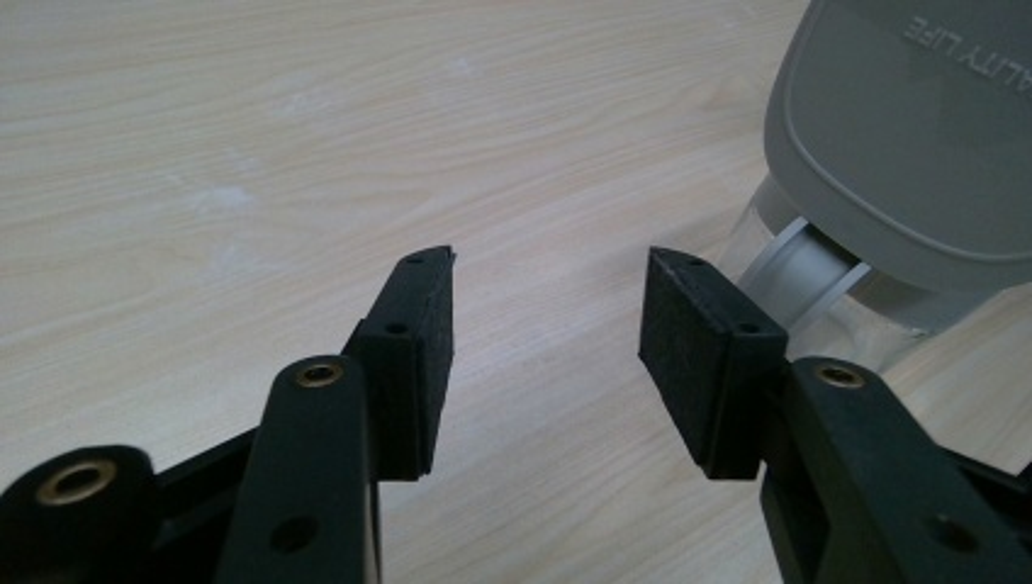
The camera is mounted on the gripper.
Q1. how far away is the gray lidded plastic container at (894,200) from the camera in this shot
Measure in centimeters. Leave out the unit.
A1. 12.8

